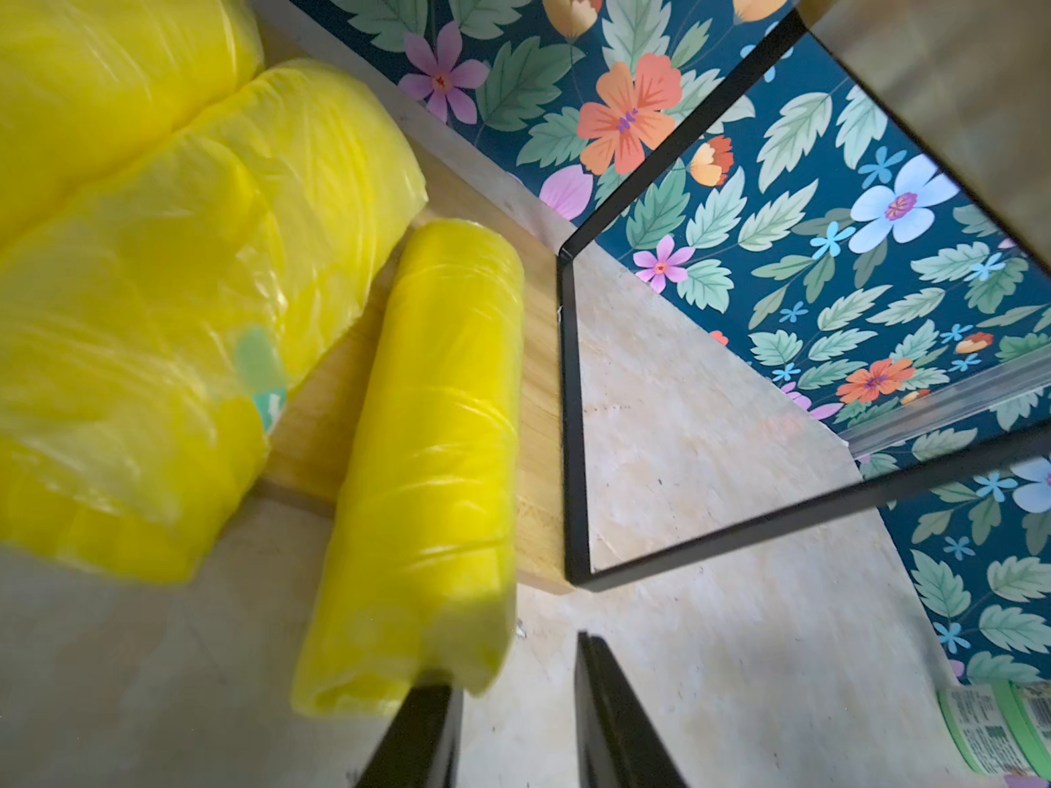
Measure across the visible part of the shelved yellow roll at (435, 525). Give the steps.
Real span ≈ 14.1 cm
Endpoints: (390, 713), (504, 240)
Span in the image = √((504 − 390)² + (713 − 240)²) = 487 px
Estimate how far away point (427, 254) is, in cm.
15.6
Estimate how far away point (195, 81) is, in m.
0.117
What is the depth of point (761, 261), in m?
0.454
